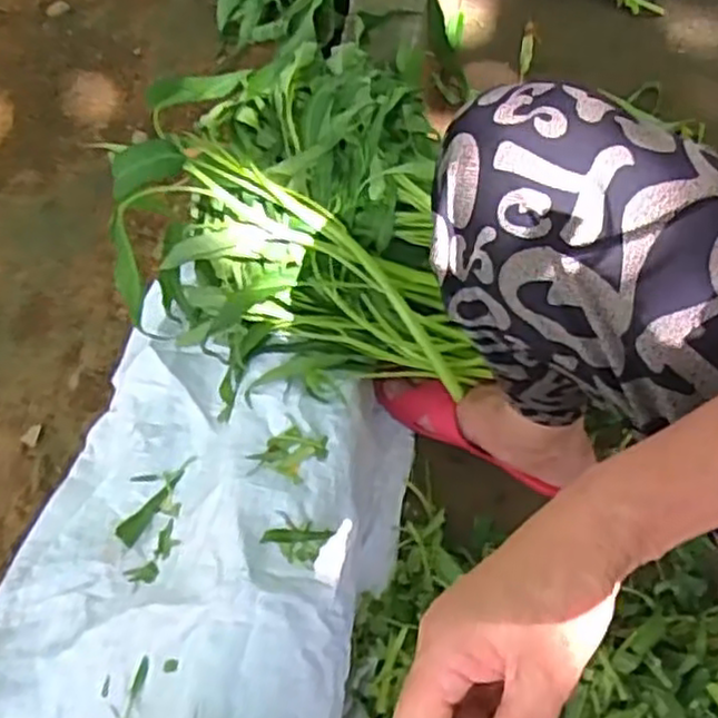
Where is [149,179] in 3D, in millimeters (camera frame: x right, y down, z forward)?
(-173, -153, 686)

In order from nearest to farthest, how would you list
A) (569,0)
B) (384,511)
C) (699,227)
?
(699,227), (384,511), (569,0)

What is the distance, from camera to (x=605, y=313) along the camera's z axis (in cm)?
38.2

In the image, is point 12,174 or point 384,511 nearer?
point 384,511

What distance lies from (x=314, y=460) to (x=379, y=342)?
123 millimetres

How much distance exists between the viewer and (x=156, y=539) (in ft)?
2.63

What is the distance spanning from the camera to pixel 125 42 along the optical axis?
1.16 meters

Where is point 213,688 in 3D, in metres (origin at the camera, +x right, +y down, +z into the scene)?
(-0.105, 0.245, 0.650)

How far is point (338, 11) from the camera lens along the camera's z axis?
3.312ft

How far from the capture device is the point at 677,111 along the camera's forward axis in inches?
36.57

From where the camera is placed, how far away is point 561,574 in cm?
31.6

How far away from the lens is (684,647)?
2.232ft

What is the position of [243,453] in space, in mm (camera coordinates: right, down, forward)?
(-95, 78, 714)

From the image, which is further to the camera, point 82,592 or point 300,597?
point 82,592

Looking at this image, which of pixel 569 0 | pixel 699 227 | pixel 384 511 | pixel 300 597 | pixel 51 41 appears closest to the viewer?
pixel 699 227

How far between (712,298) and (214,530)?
1.552 feet

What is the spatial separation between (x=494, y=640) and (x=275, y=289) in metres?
0.45

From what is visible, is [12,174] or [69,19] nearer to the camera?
[12,174]

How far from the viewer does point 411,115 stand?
0.78 m

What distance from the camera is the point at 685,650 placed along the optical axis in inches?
26.71

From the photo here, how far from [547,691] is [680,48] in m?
0.96

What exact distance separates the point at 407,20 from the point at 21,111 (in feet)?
1.81

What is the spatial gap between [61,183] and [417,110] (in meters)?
0.50
